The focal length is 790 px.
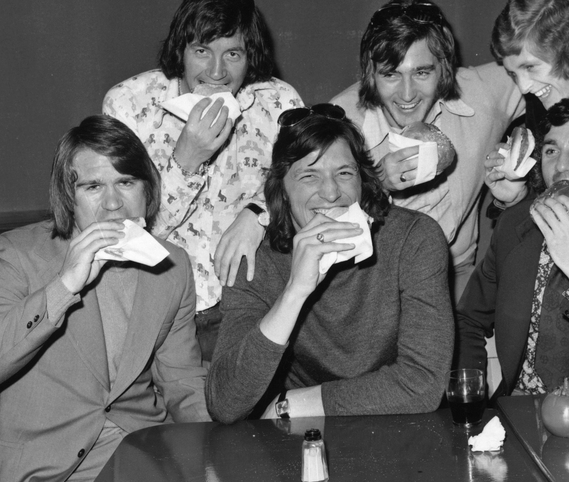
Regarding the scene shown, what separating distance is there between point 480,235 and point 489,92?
81 centimetres

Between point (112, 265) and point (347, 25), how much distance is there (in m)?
1.75

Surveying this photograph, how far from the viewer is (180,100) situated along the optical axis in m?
2.85

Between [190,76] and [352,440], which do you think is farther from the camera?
[190,76]

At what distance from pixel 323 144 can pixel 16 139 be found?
1.74 m

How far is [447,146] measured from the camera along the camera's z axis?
2.90m

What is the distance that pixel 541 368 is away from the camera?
266 centimetres

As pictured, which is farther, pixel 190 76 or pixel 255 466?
pixel 190 76

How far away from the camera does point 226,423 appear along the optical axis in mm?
2295

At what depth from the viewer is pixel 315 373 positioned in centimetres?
257

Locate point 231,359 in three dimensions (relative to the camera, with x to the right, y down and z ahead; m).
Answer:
(-0.16, 0.35, 2.34)

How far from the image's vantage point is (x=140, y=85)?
307 cm

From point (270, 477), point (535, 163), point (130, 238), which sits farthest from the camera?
point (535, 163)

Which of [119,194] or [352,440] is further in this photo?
[119,194]

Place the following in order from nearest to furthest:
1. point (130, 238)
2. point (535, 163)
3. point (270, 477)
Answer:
1. point (270, 477)
2. point (130, 238)
3. point (535, 163)

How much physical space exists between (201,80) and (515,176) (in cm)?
122

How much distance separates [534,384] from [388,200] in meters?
0.82

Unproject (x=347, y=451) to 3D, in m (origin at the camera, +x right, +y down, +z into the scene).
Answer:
(0.16, 0.53, 1.99)

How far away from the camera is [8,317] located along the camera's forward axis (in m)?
2.38

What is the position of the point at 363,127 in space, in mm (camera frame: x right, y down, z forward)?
(313, -447, 3105)

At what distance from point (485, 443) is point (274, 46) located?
236 cm

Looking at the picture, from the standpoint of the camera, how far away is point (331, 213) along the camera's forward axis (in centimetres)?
250

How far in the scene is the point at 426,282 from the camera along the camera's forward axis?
8.11 ft
